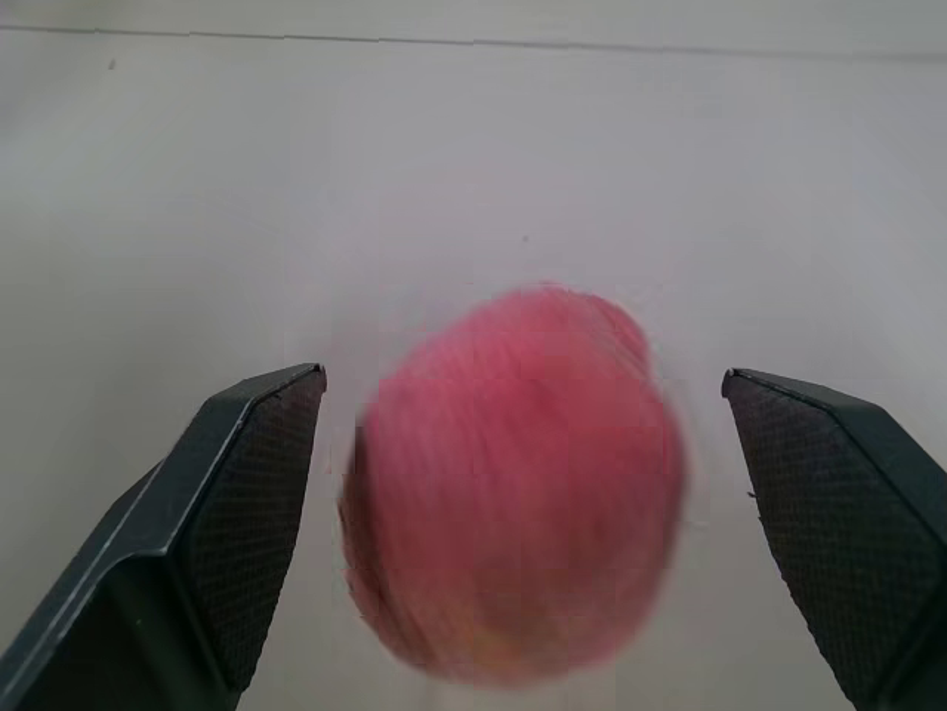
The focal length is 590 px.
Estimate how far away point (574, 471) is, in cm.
7.7
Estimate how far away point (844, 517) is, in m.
0.07
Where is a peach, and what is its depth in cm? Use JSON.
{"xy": [520, 482], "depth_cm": 7.6}
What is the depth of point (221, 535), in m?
0.06
